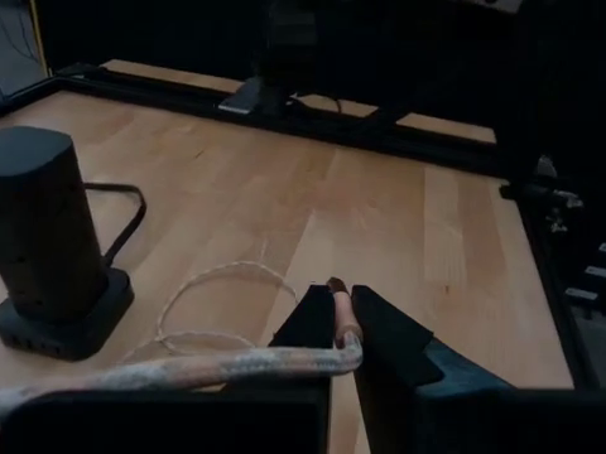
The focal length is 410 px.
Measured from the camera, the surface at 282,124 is 0.63 meters away.
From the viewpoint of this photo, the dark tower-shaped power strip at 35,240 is 0.25 meters away.
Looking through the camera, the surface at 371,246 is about 0.44 meters away.
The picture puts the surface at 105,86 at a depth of 0.67 meters.
